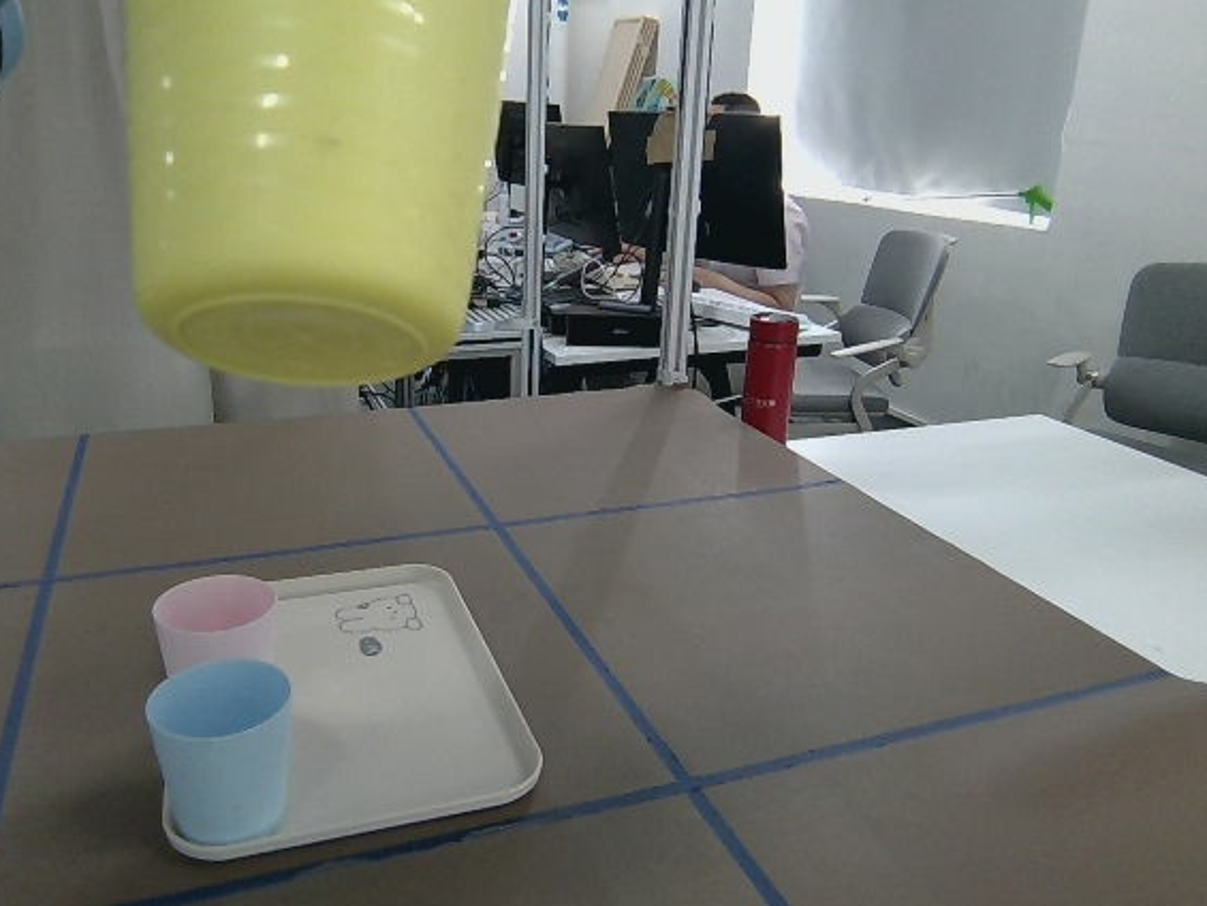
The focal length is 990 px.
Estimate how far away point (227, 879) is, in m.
0.526
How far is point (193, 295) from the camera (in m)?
0.166
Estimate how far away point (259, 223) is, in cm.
15.9
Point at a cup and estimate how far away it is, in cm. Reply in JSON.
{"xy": [227, 806], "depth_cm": 53.0}
